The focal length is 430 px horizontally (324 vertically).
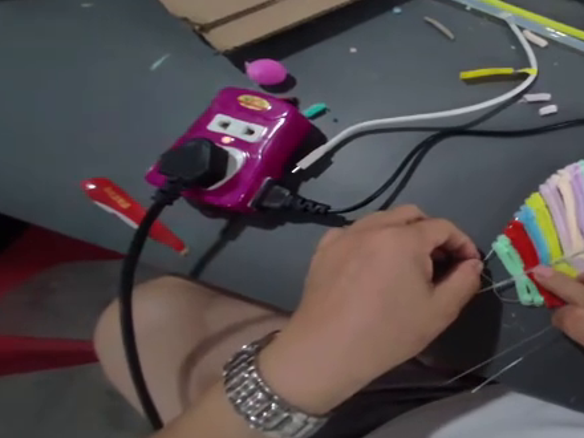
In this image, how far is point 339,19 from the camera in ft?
1.149

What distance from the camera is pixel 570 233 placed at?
0.235 metres

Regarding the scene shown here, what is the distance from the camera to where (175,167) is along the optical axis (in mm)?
303

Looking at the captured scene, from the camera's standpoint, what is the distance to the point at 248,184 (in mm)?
308

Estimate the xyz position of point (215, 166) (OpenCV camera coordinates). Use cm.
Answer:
(-4.0, -4.2, 31.2)

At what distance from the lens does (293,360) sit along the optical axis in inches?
8.09

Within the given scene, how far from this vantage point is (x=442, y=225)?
0.762 ft

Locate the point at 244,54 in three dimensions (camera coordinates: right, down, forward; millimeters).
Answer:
(-29, -160, 368)

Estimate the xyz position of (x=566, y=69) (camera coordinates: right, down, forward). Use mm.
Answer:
(186, -147, 269)

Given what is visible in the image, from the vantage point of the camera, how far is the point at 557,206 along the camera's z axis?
242 millimetres

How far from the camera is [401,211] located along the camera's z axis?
255mm

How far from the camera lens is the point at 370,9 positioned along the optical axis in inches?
13.51
